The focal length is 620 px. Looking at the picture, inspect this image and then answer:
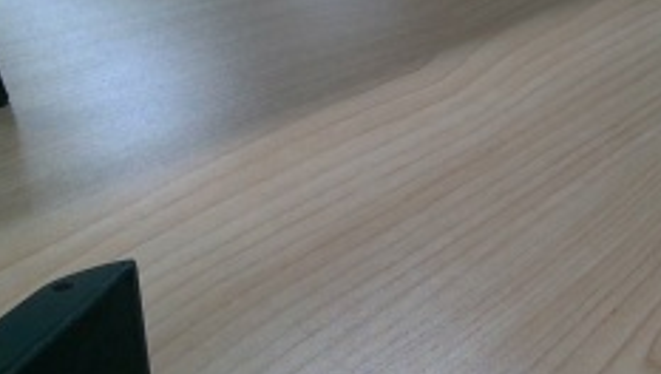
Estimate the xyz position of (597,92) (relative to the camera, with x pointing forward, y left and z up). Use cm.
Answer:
(23.9, -10.5, 3.7)

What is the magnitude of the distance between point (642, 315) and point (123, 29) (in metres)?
0.217

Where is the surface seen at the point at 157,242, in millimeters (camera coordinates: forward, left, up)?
(179, 48, -16)

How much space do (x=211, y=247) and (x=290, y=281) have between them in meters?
0.026

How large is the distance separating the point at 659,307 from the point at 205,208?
0.442ft

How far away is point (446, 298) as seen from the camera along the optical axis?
16.5cm

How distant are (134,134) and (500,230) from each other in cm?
12.3

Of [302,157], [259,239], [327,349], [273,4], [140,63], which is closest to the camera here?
[327,349]

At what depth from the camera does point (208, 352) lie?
0.153 m

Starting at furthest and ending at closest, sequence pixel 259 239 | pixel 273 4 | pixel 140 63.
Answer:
pixel 273 4
pixel 140 63
pixel 259 239

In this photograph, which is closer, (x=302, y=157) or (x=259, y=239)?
(x=259, y=239)

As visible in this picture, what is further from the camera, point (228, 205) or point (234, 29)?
point (234, 29)

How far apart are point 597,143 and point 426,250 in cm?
8.5

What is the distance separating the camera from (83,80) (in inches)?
9.23

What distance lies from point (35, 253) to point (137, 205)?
0.030m

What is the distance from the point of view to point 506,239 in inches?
7.14

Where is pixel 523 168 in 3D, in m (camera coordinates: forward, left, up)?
(0.205, -0.065, 0.006)

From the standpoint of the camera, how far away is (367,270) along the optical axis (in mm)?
172

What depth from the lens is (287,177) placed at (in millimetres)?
200

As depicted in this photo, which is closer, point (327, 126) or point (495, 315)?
point (495, 315)

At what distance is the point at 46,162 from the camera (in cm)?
20.2

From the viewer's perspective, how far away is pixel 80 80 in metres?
0.234

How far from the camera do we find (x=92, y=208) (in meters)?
0.188
